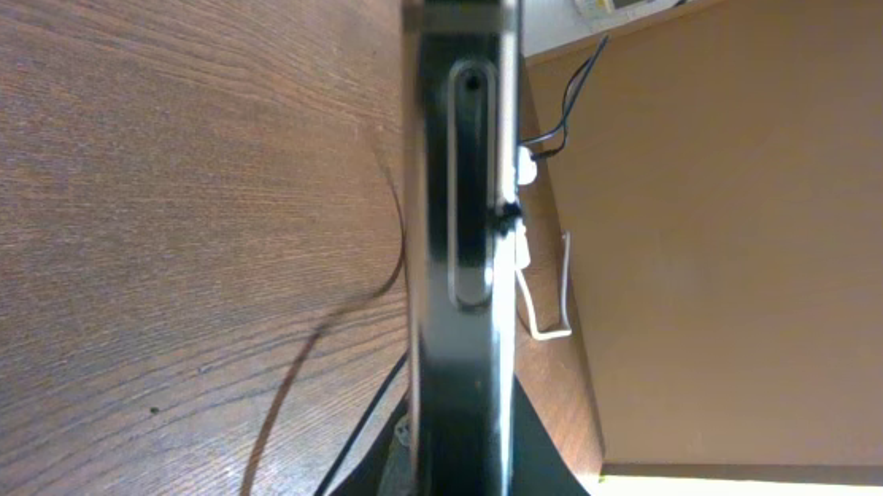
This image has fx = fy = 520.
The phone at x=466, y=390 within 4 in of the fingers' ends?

Yes

